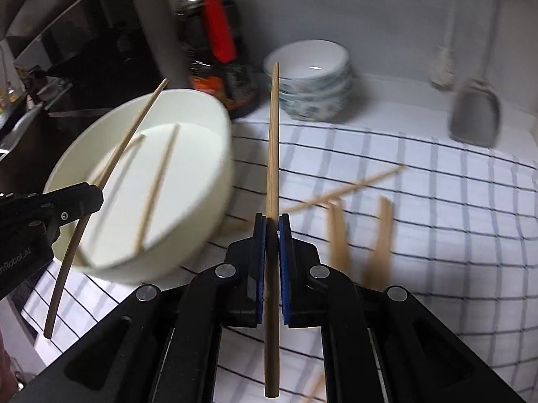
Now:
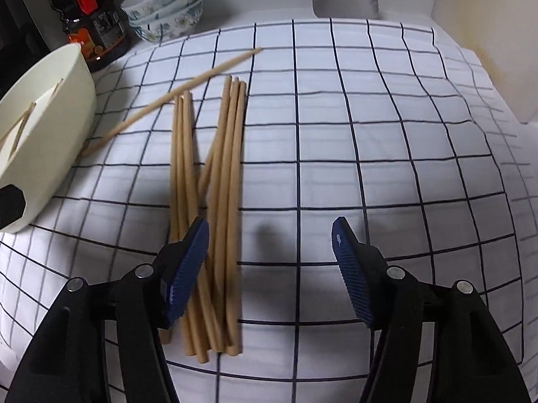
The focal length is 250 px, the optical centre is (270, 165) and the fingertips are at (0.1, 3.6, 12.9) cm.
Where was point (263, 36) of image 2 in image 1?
[407, 151]
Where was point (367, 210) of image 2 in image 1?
[460, 336]
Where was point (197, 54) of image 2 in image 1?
[345, 152]
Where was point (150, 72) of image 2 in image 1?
[295, 157]
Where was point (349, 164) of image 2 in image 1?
[457, 300]
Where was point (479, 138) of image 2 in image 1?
out of view
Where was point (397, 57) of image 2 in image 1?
[507, 194]
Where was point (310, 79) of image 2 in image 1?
[443, 211]
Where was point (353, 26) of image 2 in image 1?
[479, 156]
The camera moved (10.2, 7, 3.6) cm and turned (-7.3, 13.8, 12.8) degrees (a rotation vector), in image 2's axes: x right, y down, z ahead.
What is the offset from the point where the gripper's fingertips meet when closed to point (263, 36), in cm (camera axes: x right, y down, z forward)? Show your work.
Same point in image 1: (407, 151)
Lens distortion: too large to triangulate
Depth by eye ≈ 27.5 cm
Right of the camera ≈ -0.8 cm
Down from the camera ≈ -15.7 cm
Offset = (right, down, depth) - fingertips = (-0.8, -15.7, 27.5) - (0.1, 3.6, 12.9) = (-0.9, -19.3, 14.6) cm
Between the fingers? no
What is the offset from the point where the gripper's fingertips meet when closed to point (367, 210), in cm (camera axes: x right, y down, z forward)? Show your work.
Same point in image 1: (460, 336)
Lens distortion: too large to triangulate
Depth by eye ≈ 16.5 cm
Right of the camera ≈ 6.9 cm
Down from the camera ≈ 3.2 cm
Offset = (right, down, depth) - fingertips = (6.9, 3.2, 16.5) - (0.1, 3.6, 12.9) = (6.8, -0.4, 3.6) cm
Between the fingers? no
